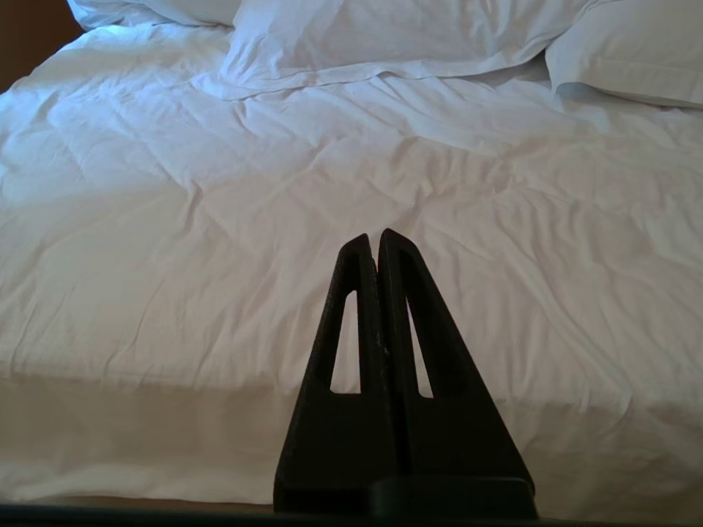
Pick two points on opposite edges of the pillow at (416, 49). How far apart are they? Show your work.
True size ≈ 62.1 cm
Opposite edges: (230, 49), (542, 49)
Size in pixels = 542 − 230 = 312 px
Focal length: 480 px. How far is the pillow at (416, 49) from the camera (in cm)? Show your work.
Depth = focal length × true size / size in pixels = 480 × 62.1 / 312 = 95.5 cm
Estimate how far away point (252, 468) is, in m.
0.577
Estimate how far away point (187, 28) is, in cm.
119.1
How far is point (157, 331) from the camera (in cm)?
52.0
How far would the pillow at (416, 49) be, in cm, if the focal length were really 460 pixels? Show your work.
Depth = focal length × true size / size in pixels = 460 × 62.1 / 312 = 91.6 cm
